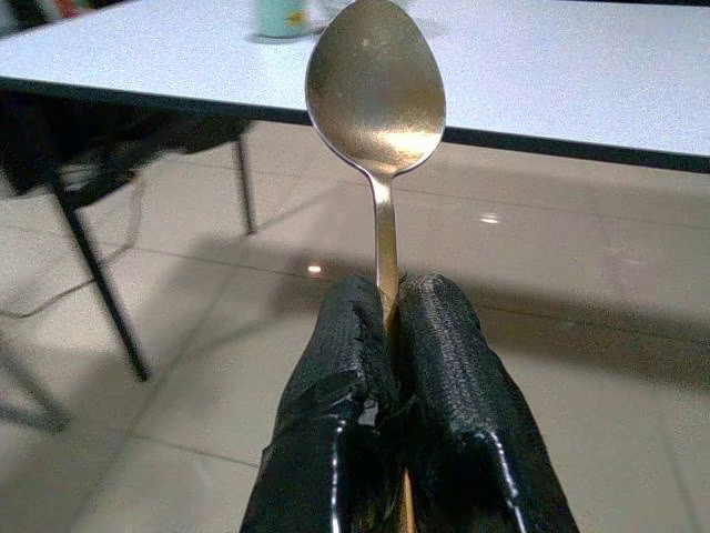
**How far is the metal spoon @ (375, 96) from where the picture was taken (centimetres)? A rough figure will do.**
12

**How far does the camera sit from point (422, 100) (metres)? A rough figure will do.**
0.13

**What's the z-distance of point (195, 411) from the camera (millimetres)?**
896

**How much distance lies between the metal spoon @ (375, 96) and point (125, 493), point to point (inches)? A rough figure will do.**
36

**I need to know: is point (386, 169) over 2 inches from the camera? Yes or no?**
yes

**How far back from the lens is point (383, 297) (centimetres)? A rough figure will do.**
9

